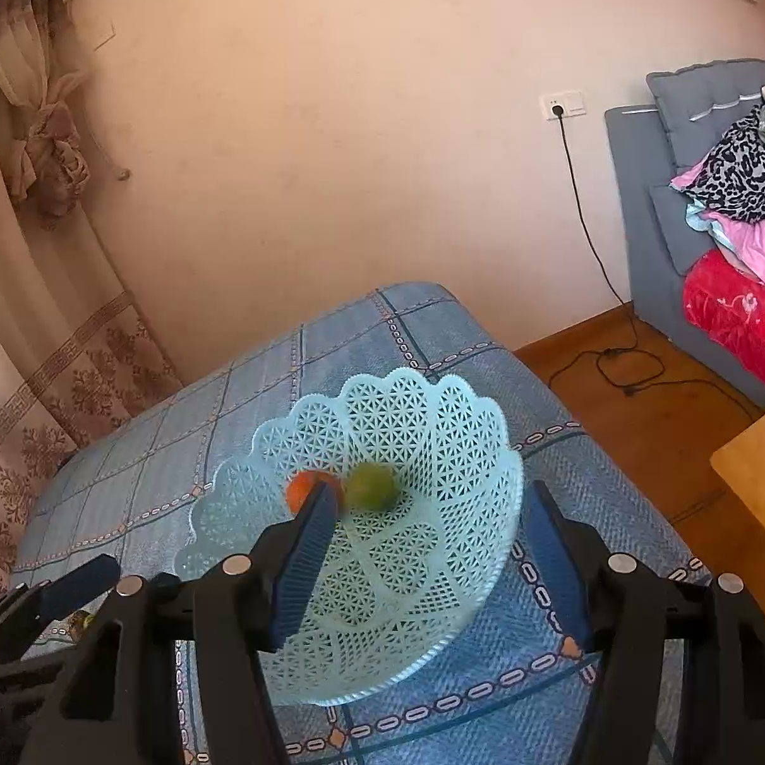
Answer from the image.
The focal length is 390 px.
1. Which way would a fan aimed from the green fruit seen at 372,489 at the socket push the air, left or right as seen by the camera?
Options: left | right
right
2. With left and right reversed by mistake, which of the socket or the green fruit seen at 372,489 would be picked as 'the one on the left'?
Options: the green fruit | the socket
the socket
